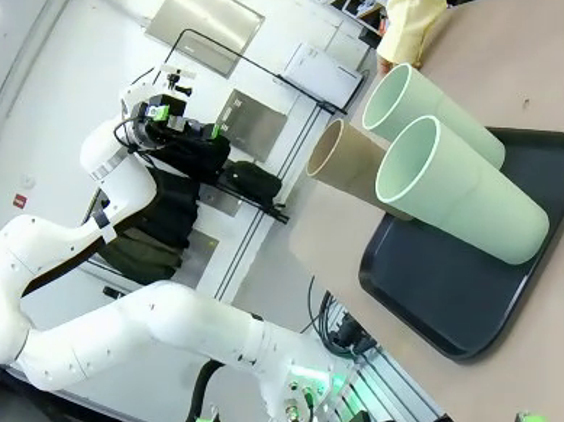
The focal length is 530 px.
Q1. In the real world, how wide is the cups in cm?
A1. 7.6

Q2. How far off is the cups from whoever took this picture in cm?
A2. 43.6

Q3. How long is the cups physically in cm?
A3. 17.3

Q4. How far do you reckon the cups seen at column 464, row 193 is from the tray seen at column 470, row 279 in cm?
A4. 15.7

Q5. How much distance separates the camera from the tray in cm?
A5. 57.2

